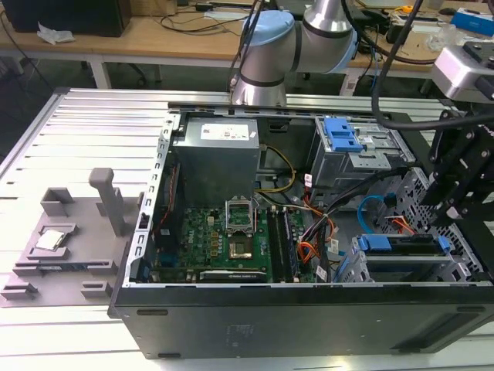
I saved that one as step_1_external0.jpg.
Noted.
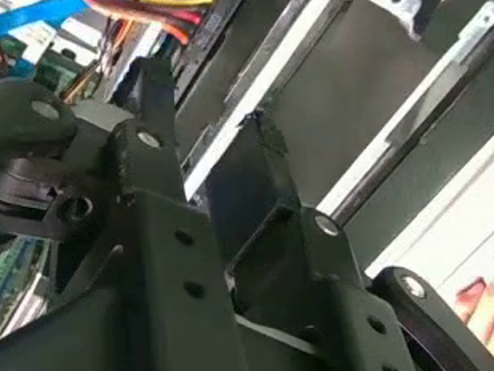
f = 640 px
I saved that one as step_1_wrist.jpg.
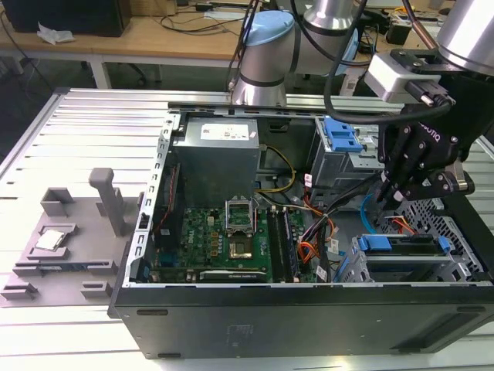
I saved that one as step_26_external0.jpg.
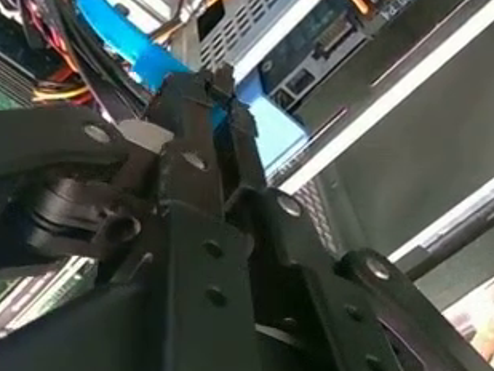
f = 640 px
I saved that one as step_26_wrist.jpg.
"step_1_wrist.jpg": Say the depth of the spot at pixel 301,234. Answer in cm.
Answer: 12.0
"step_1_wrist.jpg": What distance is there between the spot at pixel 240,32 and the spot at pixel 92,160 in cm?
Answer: 10.5
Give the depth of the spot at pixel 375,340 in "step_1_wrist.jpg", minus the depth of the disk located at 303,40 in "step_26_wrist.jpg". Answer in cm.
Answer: -10.1
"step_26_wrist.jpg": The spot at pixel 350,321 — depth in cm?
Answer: 9.4
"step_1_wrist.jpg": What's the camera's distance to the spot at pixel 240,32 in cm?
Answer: 20.0
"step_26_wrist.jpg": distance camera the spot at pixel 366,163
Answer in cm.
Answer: 29.7
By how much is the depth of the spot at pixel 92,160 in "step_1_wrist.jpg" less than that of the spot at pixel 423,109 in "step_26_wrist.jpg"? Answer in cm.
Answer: 17.7
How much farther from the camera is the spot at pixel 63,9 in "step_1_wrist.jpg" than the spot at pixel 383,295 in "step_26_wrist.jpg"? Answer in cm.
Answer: 11.5
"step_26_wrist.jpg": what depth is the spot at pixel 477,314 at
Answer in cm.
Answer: 46.7
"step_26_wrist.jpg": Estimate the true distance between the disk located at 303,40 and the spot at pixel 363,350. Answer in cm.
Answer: 12.4
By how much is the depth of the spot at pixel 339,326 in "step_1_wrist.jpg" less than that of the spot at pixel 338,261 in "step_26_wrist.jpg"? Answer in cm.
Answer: 2.7
